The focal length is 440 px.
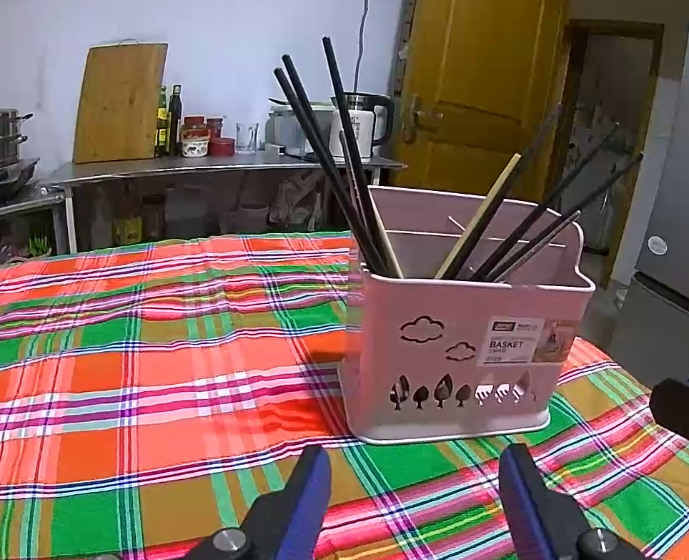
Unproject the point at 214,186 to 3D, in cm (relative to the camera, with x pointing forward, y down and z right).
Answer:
(156.5, -35.2, -48.4)

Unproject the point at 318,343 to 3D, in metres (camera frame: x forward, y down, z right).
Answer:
(0.365, 0.052, -0.022)

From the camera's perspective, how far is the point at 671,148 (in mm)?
849

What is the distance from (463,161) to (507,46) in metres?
0.560

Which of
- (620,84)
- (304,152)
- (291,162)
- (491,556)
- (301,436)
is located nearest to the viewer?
(491,556)

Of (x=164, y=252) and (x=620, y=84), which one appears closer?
(x=164, y=252)

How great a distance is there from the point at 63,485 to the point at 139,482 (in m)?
0.051

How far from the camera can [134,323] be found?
1.182 feet

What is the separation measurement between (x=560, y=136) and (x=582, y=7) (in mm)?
1113

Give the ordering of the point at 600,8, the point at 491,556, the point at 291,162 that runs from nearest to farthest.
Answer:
the point at 491,556 → the point at 291,162 → the point at 600,8

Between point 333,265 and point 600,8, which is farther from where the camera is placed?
point 600,8

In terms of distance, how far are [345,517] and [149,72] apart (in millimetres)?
1608

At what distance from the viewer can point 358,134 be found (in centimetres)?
137.7

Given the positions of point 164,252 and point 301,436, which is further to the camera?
point 164,252

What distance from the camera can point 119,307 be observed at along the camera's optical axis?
38.8 centimetres

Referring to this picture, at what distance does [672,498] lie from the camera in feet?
0.661

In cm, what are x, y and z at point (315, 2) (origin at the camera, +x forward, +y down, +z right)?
(154.3, -113.6, -16.0)

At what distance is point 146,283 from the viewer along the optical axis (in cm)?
44.2

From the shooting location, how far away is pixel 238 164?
1.283m

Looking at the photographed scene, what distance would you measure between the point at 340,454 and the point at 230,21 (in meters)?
1.691

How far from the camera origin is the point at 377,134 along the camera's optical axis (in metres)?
1.436

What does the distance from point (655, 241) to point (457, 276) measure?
0.980 metres

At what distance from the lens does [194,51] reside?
143.5 cm
